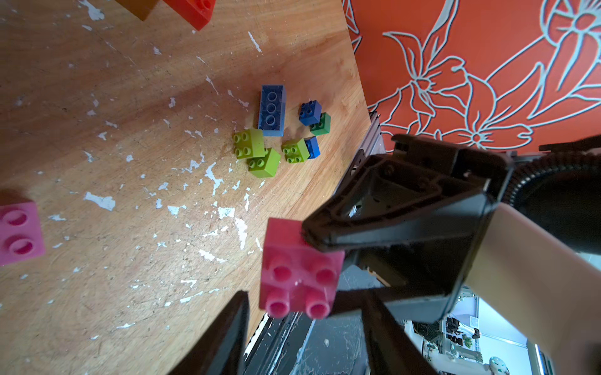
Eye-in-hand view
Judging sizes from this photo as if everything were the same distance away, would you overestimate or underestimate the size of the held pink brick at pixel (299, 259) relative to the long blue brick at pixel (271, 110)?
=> overestimate
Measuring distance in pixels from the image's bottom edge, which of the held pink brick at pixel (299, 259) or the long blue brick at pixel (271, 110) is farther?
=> the long blue brick
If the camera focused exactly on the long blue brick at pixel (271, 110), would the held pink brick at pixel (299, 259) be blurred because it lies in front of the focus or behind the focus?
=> in front of the focus
